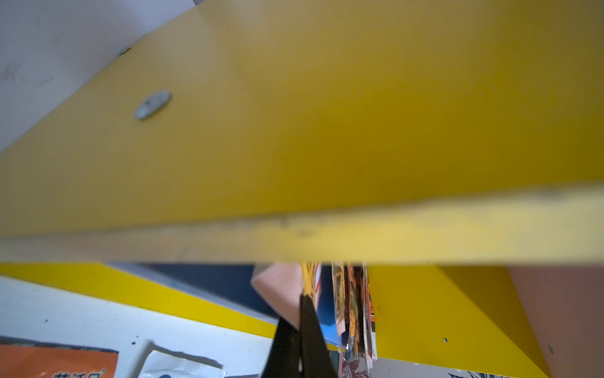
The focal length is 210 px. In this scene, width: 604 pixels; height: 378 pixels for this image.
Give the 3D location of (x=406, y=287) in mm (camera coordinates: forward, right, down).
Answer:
(440, 225, 199)

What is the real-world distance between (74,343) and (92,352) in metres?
0.013

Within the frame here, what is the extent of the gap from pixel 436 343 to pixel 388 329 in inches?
3.12

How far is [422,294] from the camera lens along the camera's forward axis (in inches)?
16.67

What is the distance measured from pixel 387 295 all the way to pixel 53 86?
541mm

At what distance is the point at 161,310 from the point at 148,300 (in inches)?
0.62

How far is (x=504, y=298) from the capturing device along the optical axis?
1.226 feet

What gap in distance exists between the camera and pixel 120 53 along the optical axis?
0.179m

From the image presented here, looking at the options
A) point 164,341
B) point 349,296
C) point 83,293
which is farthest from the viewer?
point 349,296

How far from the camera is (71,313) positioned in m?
0.135

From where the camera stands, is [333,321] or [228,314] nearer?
[333,321]

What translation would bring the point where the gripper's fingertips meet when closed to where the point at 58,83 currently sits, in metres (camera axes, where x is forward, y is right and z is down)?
(0.047, -0.161, -0.114)

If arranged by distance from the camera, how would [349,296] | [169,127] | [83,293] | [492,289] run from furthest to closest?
1. [492,289]
2. [349,296]
3. [83,293]
4. [169,127]

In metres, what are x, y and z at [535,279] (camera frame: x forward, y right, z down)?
(0.323, 0.362, 0.136)

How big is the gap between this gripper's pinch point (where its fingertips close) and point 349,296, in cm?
16.7

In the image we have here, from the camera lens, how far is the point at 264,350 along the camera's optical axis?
1.074ft

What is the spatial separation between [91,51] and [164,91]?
0.167 meters

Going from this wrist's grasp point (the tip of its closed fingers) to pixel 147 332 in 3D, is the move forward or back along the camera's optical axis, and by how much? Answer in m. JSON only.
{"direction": "forward", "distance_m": 0.080}

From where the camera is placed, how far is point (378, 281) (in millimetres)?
466

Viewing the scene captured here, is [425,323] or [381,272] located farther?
[381,272]

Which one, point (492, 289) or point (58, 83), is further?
point (492, 289)

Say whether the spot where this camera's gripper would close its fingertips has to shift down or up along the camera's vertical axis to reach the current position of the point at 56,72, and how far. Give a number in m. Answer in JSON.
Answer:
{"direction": "up", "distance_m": 0.121}

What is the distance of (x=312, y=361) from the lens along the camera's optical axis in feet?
0.203

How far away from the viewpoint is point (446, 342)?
372 millimetres

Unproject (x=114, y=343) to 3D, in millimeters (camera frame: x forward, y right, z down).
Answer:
(154, -134, 108)

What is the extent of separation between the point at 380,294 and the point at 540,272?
249 millimetres

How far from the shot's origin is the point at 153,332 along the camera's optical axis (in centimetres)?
18.0
